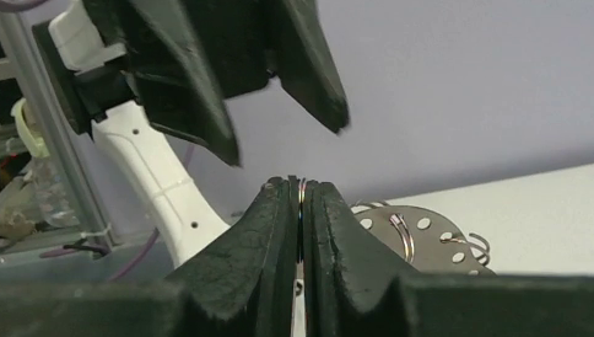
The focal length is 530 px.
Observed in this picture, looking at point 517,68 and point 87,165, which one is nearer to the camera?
point 517,68

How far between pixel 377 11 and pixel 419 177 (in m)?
0.272

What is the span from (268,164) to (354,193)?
0.472 ft

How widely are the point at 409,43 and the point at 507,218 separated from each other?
27.5 cm

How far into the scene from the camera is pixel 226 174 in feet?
2.719

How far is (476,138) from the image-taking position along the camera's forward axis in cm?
79.5

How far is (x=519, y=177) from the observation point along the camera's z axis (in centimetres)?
80.5

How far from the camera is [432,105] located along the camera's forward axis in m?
0.766

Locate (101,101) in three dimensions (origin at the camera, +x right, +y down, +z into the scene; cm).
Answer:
(-20.4, -7.0, 55.7)

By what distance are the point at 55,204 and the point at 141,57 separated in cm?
78.9

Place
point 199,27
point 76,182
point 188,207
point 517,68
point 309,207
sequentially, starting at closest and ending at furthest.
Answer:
point 309,207
point 199,27
point 188,207
point 517,68
point 76,182

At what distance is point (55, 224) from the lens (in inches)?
36.82

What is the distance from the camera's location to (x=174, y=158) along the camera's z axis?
0.564m

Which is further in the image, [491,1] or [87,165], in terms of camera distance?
[87,165]

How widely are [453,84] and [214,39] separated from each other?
0.581 metres

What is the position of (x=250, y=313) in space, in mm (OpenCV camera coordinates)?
(-6, 19, 72)

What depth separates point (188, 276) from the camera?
3.37 inches

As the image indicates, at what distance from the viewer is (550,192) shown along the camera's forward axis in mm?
763

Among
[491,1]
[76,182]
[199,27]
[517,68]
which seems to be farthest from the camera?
[76,182]

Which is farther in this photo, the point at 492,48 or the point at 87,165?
the point at 87,165

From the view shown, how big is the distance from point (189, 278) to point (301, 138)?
0.713 metres

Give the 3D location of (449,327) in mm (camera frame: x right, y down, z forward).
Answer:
(10, 10, 34)

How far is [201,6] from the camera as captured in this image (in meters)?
0.227
